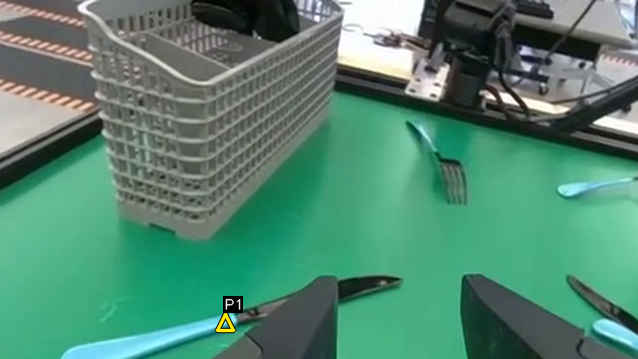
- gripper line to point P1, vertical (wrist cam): Down by 119 millimetres
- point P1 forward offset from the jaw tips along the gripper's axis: 179 millimetres
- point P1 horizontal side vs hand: Left
